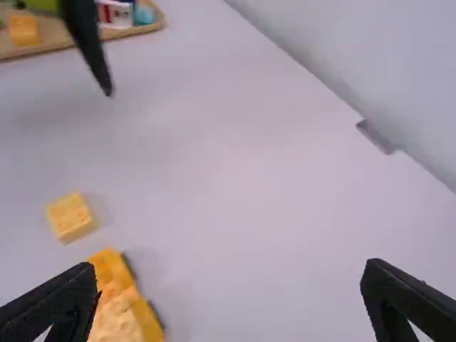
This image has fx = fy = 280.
Distance from the fingertips to the block located at (x=72, y=221): 21.3 cm.
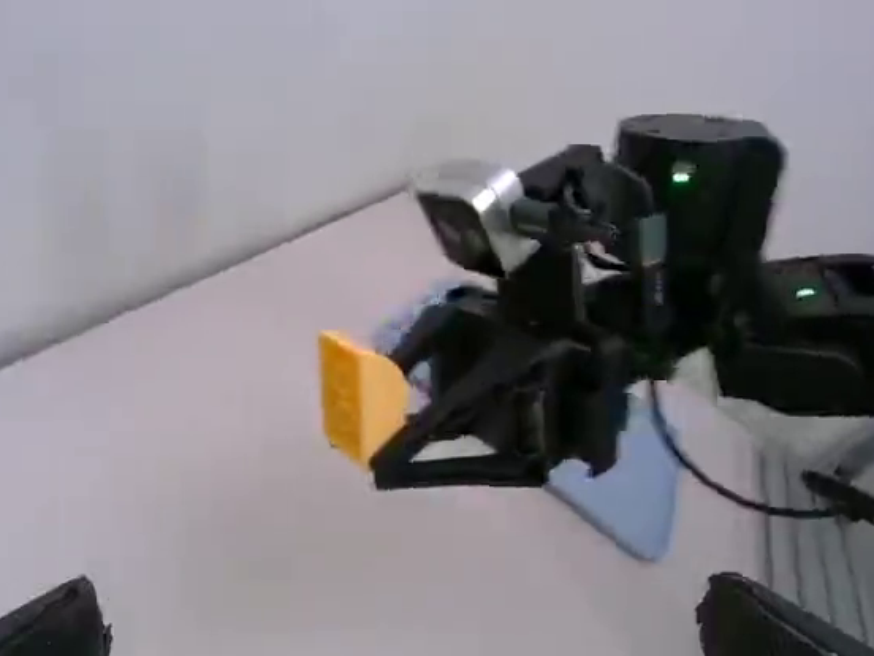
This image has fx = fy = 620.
Distance from the fingertips to the yellow block: 13.5 cm.
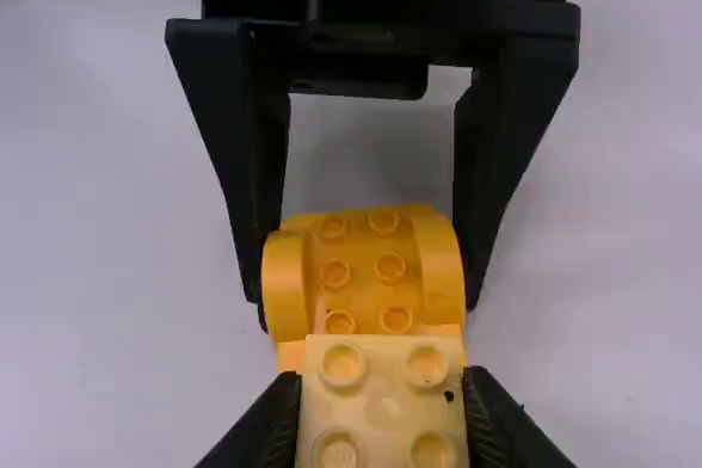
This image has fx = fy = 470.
Distance from the fingertips to the yellow block located at (x=377, y=270): 3.8 cm.
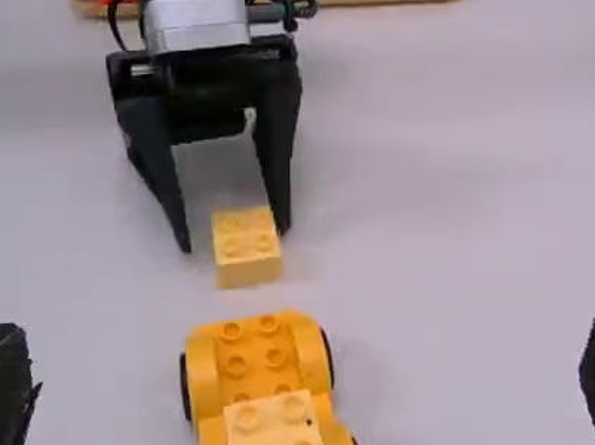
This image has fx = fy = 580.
Distance from the fingertips to the block located at (x=247, y=244): 19.7 cm.
